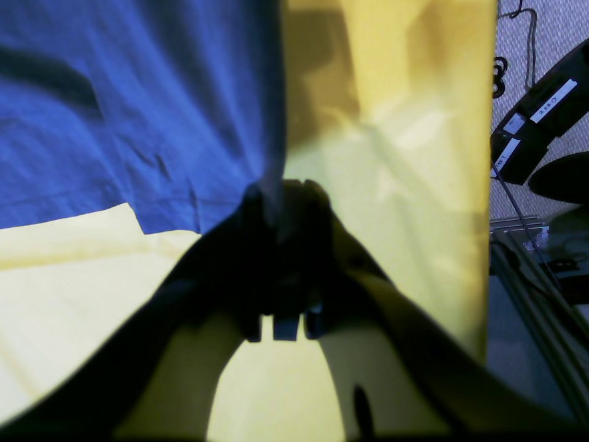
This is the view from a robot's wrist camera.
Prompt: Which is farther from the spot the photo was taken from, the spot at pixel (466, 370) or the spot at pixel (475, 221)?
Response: The spot at pixel (475, 221)

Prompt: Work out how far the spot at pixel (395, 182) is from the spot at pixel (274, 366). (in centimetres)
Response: 15.3 cm

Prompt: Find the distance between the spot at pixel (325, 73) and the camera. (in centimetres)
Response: 16.7 cm

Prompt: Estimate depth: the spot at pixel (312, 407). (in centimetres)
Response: 26.9 cm

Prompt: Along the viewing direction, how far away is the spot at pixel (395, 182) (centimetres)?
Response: 18.8 cm

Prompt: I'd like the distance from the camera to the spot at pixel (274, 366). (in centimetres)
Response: 25.4 cm

